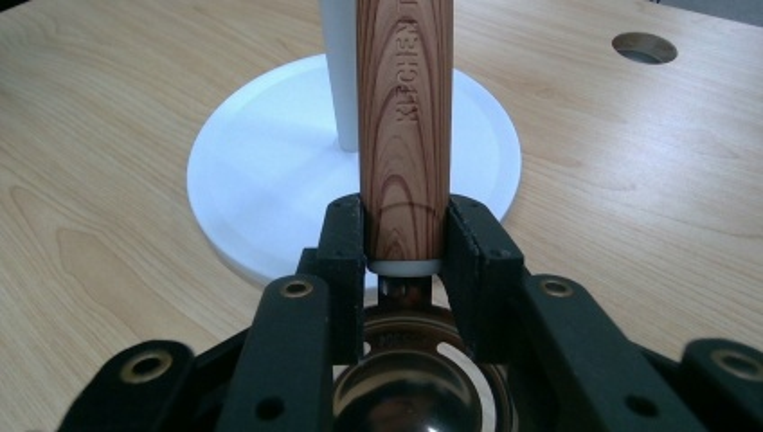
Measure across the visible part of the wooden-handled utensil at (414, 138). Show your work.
True size ≈ 2.2 cm
Edge pixels: (359, 138), (448, 138)
Size in the image = 448 - 359 = 89 px
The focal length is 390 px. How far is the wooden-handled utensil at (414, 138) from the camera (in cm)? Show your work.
Depth = focal length · true size / size in the image = 390 · 2.2 / 89 = 9.6 cm
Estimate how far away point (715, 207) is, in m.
0.22
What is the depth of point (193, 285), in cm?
20.4
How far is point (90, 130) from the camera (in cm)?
28.2
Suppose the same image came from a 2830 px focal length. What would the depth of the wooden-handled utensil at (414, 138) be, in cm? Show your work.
Depth = focal length · true size / size in the image = 2830 · 2.2 / 89 = 70.0 cm
